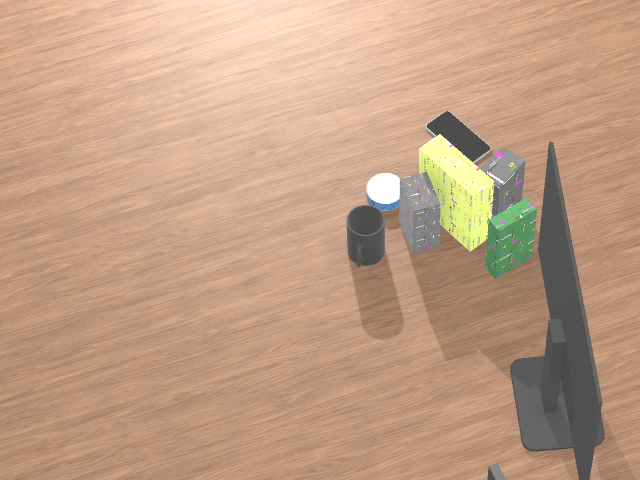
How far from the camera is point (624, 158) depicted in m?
4.58

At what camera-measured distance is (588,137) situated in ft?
15.13

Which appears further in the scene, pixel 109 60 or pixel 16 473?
pixel 109 60

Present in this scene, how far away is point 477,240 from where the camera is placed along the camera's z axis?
4.43 metres

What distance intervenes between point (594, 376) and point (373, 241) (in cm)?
82.4

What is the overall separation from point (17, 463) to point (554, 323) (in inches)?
44.48

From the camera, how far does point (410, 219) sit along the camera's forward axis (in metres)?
4.36

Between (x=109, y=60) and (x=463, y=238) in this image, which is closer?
(x=463, y=238)

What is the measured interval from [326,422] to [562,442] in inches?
19.06

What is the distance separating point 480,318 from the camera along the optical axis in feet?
14.24

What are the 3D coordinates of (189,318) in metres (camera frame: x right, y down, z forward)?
(-0.279, 0.168, 4.362)

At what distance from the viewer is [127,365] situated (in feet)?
14.10

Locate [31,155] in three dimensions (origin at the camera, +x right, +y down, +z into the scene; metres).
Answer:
(-0.654, -0.192, 4.628)

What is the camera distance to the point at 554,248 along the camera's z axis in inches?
158.52

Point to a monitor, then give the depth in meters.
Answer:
(568, 362), 3.966 meters

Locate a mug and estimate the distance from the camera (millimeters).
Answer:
(365, 235), 4337 millimeters

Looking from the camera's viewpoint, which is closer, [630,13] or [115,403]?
[115,403]

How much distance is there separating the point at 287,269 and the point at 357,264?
0.539 feet

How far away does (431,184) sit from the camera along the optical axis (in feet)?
14.28
